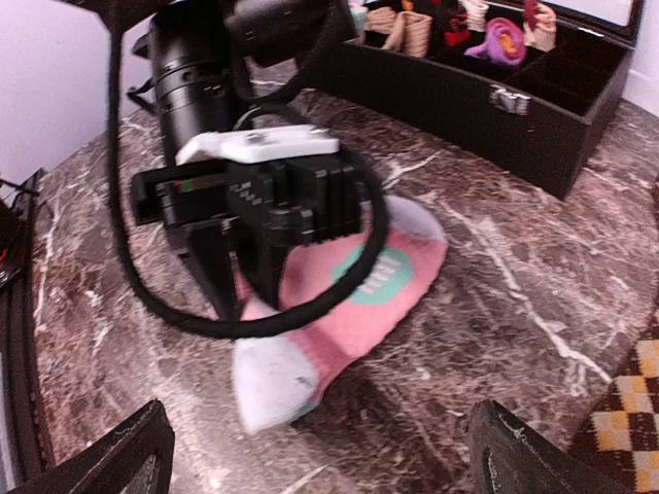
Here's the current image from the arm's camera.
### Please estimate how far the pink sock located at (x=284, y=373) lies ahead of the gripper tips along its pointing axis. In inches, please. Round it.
2

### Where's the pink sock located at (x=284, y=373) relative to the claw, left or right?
left

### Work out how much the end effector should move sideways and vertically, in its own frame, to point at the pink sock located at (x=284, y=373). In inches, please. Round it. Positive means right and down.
-1, 1

